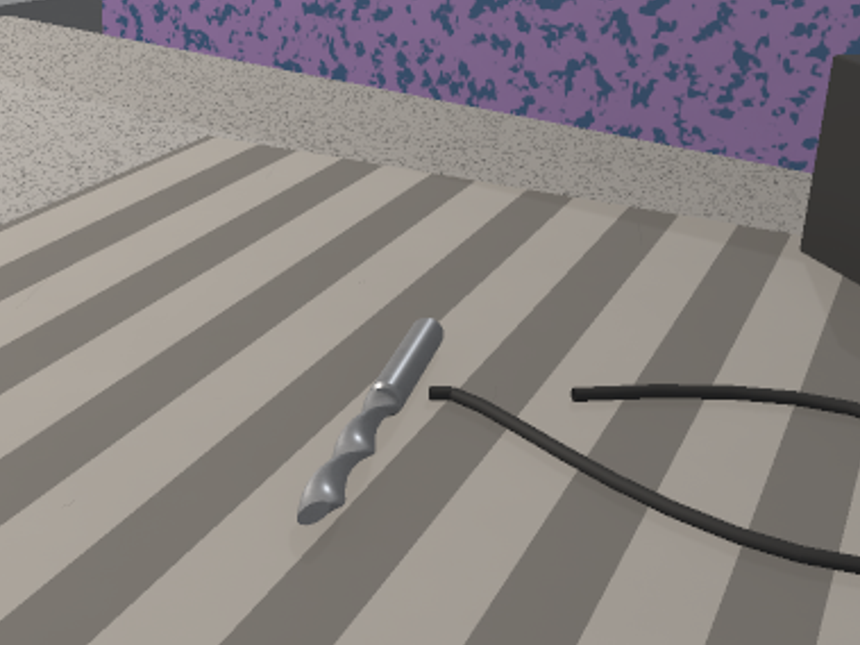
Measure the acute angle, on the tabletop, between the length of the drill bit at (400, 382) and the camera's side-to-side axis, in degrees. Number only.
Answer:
76
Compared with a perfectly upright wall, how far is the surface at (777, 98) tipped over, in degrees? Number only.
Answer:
0
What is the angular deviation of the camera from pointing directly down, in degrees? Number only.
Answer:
66
